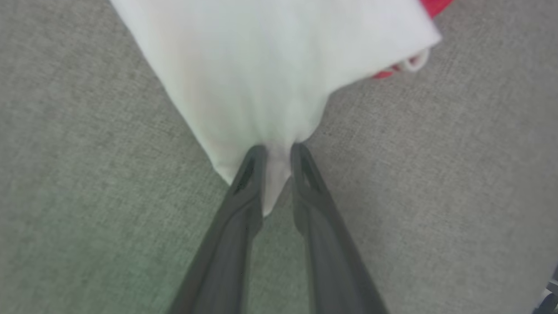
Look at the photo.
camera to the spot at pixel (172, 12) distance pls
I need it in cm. 8.8
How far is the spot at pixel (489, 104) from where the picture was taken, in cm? 10.6
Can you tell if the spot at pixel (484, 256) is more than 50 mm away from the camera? yes
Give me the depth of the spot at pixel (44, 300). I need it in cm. 10.1
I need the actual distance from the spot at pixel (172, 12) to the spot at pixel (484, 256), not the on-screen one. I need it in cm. 15.8
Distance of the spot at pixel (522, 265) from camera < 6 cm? no
